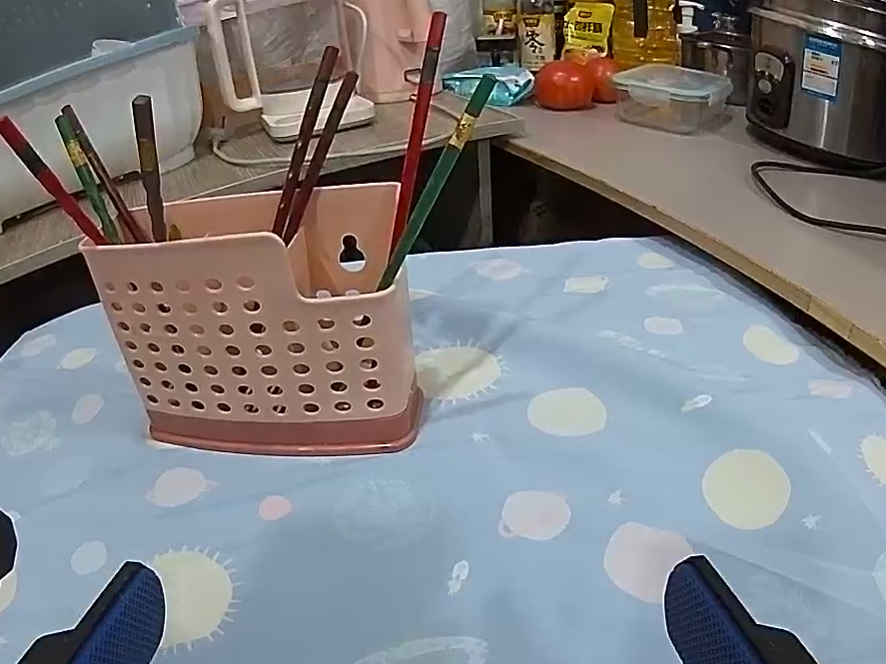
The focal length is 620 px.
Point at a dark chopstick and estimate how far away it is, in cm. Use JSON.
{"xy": [330, 56], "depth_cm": 30.2}
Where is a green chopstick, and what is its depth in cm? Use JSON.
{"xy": [424, 201], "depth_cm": 29.0}
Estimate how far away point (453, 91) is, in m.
0.906
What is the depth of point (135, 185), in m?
0.679
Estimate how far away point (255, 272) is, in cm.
30.3
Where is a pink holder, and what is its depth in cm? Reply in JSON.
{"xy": [252, 344], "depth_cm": 33.3}
